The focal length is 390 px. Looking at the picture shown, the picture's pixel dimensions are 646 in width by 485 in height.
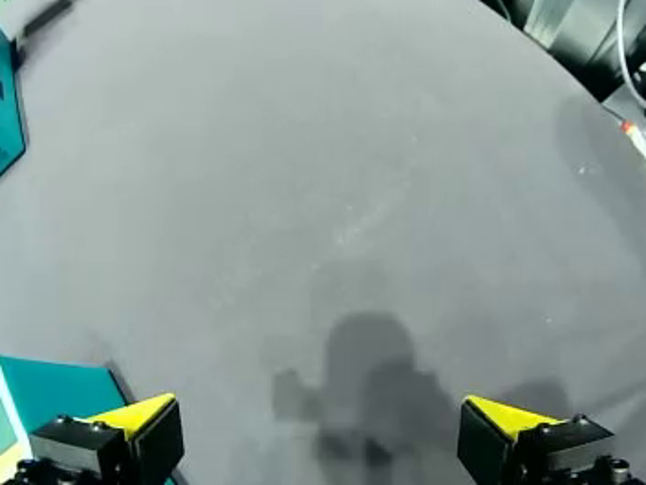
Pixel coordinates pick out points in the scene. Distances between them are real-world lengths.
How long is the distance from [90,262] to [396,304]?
0.963 ft

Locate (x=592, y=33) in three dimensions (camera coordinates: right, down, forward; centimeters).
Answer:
(55.0, -44.7, 57.5)

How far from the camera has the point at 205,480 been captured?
0.268 m

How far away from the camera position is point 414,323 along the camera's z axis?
0.308m

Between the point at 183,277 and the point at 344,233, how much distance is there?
14.7 cm

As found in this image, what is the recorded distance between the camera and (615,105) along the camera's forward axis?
64.9cm

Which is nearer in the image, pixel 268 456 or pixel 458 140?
pixel 268 456

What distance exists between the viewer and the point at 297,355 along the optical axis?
0.992ft

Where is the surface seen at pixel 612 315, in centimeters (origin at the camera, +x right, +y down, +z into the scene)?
(28.5, 6.8, 29.9)

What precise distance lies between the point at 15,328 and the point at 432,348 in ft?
1.388

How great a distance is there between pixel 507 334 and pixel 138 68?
510 mm

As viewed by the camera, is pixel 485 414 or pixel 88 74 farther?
pixel 88 74

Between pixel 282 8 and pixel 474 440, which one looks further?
pixel 282 8

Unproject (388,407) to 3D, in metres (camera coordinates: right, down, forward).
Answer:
(0.052, 0.131, 0.286)

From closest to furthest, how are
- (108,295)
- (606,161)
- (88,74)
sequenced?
(108,295)
(606,161)
(88,74)

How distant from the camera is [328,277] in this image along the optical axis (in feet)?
1.060

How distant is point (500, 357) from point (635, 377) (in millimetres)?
168

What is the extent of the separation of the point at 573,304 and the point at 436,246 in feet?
0.485

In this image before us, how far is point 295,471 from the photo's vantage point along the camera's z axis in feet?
0.888

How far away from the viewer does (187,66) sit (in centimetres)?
41.2

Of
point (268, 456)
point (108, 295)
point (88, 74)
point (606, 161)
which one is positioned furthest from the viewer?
point (88, 74)

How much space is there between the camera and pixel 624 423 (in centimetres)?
26.2

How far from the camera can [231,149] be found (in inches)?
14.48
